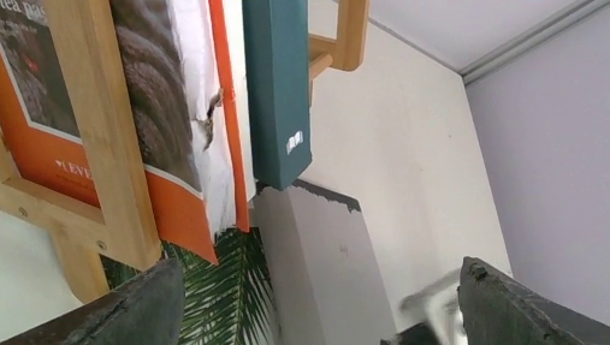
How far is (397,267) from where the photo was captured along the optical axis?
2.171 feet

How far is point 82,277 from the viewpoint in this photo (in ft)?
1.218

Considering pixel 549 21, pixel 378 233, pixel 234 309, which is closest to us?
pixel 234 309

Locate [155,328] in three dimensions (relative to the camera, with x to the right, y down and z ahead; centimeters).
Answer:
(-3.5, 3.7, 12.2)

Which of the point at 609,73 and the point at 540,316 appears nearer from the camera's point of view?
the point at 540,316

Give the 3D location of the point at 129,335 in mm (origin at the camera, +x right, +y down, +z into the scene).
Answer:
(-36, 34, 105)

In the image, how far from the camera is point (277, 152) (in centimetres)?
34.6

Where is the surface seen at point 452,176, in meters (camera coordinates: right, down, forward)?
(0.247, 0.007, 0.854)

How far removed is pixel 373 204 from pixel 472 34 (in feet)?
1.592

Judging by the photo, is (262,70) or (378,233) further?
(378,233)

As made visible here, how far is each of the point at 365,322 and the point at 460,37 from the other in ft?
2.232

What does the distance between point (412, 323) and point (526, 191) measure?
0.821 meters

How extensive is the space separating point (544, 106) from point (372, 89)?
0.386 m

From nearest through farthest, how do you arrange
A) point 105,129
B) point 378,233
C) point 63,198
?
point 105,129 < point 63,198 < point 378,233

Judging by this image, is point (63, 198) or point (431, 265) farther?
point (431, 265)

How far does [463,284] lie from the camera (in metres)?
0.140

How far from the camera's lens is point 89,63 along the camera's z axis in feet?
0.808

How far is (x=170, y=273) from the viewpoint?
0.442 feet

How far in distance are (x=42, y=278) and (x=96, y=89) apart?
7.75 inches

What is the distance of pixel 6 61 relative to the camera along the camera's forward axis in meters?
0.306

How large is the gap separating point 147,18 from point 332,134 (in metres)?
0.463

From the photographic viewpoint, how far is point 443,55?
103.3cm

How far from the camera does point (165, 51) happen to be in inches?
9.22
